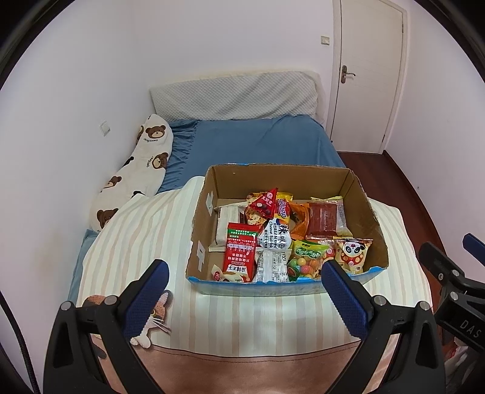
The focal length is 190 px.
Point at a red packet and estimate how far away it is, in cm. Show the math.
Location: (265, 204)
Edge pixels: (261, 195), (274, 211)
Size in the image = √((274 − 261)² + (211 − 195)²) = 21 px
True size ≈ 4.1 cm
Depth = focal length × true size / size in the image = 190 × 4.1 / 21 = 37.1 cm
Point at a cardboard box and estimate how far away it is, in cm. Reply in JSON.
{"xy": [228, 184], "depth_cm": 42.2}
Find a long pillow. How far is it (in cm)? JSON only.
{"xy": [142, 174], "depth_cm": 102.1}
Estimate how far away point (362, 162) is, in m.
1.711
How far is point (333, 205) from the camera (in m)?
0.364
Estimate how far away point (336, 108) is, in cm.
147.2
